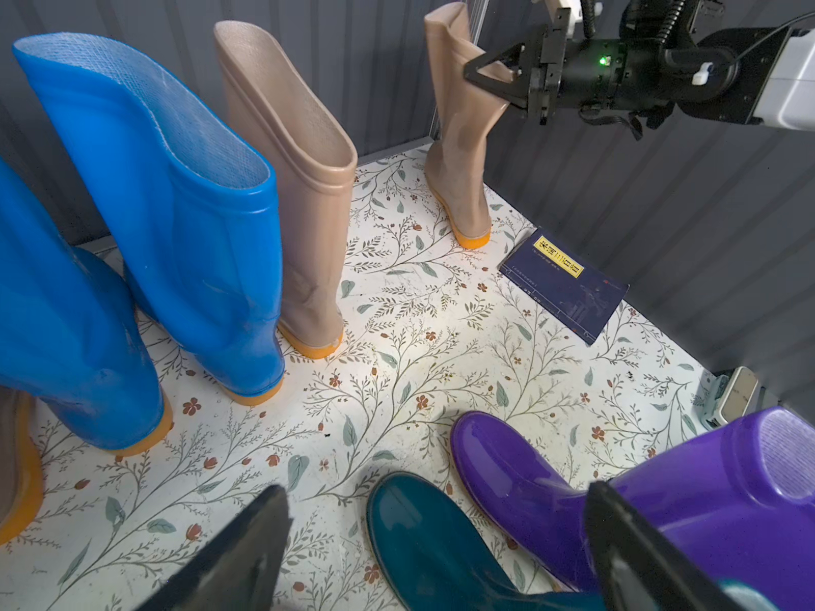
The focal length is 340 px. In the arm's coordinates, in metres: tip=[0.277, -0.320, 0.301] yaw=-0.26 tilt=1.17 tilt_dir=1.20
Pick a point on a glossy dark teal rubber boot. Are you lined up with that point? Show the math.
Glossy dark teal rubber boot: at (442, 571)
Spot straight below the gripper: (359, 570)
Gap right in the picture ≈ 0.060 m
Gap up in the picture ≈ -0.004 m
Picture right, in the arm's axes = (cos(yaw), sin(yaw)) = (cos(-0.26), sin(-0.26)) = (0.966, -0.257)
Picture up, in the arm's axes = (-sin(yaw), cos(yaw)) = (0.257, 0.966)
Move = gap right × picture right + gap up × picture up = 0.060 × (0.966, -0.257) + (-0.004) × (0.257, 0.966) = (0.057, -0.019) m
Target = tip + move = (0.277, -0.320) + (0.057, -0.019) = (0.334, -0.339) m
Length of the move = √(0.057² + (-0.019)²) = 0.060 m
Lined up (within 0.02 m)? 0.060 ≥ 0.02, so no
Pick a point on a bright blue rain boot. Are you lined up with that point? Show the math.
Bright blue rain boot: at (181, 185)
Spot straight below the gripper: (359, 570)
Gap right in the picture ≈ -0.123 m
Gap up in the picture ≈ 0.130 m
Picture right, in the arm's axes = (cos(yaw), sin(yaw)) = (cos(-0.26), sin(-0.26)) = (0.966, -0.257)
Picture up, in the arm's axes = (-sin(yaw), cos(yaw)) = (0.257, 0.966)
Move = gap right × picture right + gap up × picture up = -0.123 × (0.966, -0.257) + 0.130 × (0.257, 0.966) = (-0.085, 0.157) m
Target = tip + move = (0.277, -0.320) + (-0.085, 0.157) = (0.192, -0.163) m
Length of the move = √((-0.085)² + 0.157²) = 0.179 m
Lined up (within 0.02 m)? 0.179 ≥ 0.02, so no
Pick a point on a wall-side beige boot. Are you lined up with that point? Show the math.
Wall-side beige boot: at (279, 117)
Spot straight below the gripper: (359, 570)
Gap right in the picture ≈ -0.094 m
Gap up in the picture ≈ 0.197 m
Picture right, in the arm's axes = (cos(yaw), sin(yaw)) = (cos(-0.26), sin(-0.26)) = (0.966, -0.257)
Picture up, in the arm's axes = (-sin(yaw), cos(yaw)) = (0.257, 0.966)
Move = gap right × picture right + gap up × picture up = -0.094 × (0.966, -0.257) + 0.197 × (0.257, 0.966) = (-0.040, 0.214) m
Target = tip + move = (0.277, -0.320) + (-0.040, 0.214) = (0.237, -0.106) m
Length of the move = √((-0.040)² + 0.214²) = 0.218 m
Lined up (within 0.02 m)? 0.218 ≥ 0.02, so no
